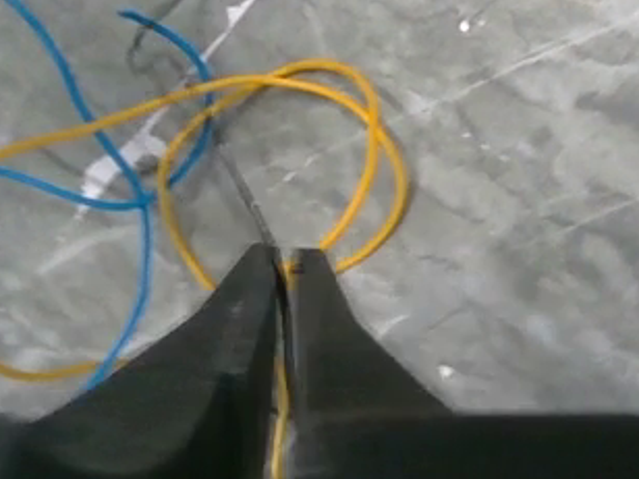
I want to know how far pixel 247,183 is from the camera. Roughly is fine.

8 inches

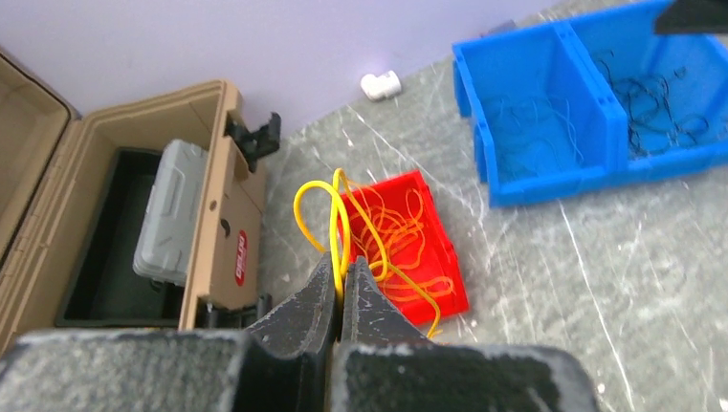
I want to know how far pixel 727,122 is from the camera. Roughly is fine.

19 inches

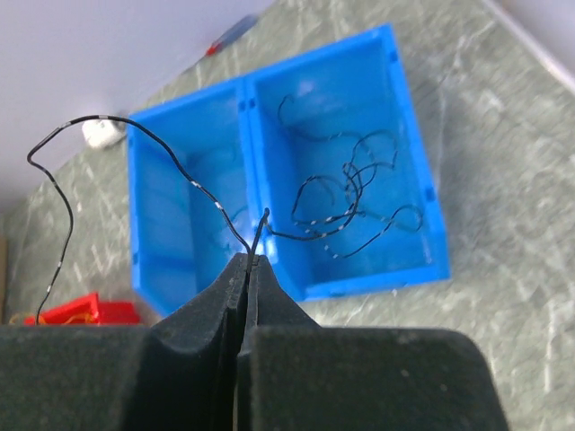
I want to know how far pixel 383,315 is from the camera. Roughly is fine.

17 inches

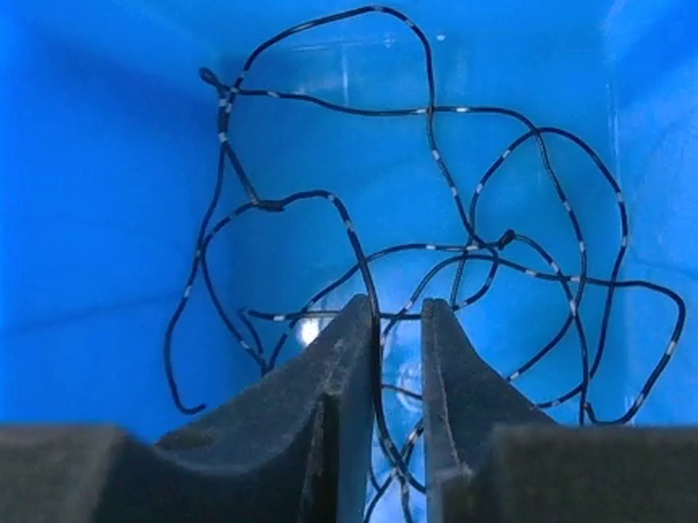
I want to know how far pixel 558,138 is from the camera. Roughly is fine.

8 inches

